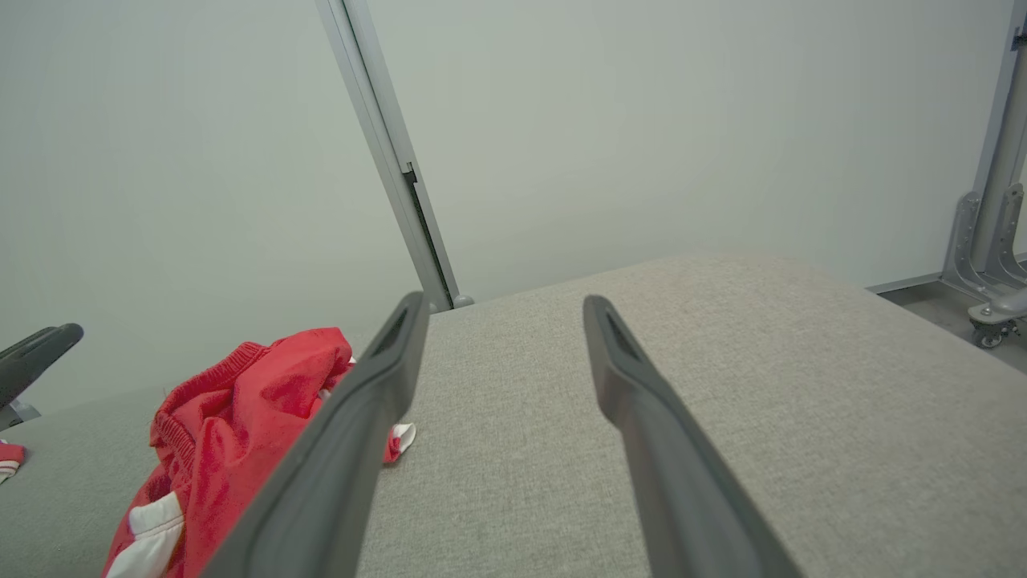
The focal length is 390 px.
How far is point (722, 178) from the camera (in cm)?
68.0
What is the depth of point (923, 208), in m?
0.72
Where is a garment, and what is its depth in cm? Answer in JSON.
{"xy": [233, 416], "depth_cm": 25.4}
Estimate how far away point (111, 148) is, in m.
0.61
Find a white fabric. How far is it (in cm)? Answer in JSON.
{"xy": [155, 518], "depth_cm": 18.5}
